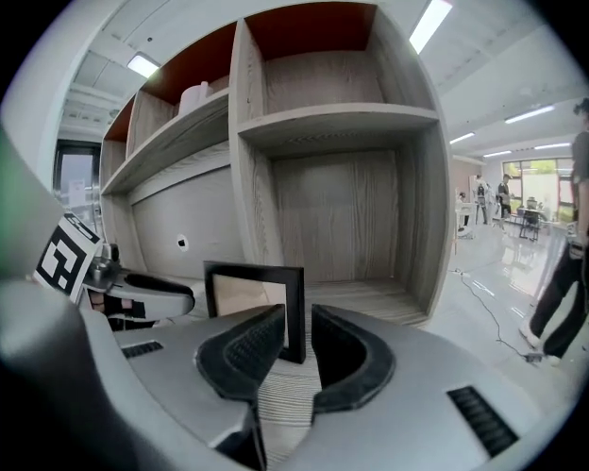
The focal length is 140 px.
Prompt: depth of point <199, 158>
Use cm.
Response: 27.5 cm.

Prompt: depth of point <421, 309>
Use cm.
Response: 16.3 cm.

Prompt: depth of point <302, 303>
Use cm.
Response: 14.0 cm.

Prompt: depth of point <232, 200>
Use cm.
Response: 30.1 cm.

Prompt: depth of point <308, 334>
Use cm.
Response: 17.8 cm.

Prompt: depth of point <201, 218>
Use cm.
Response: 32.8 cm.

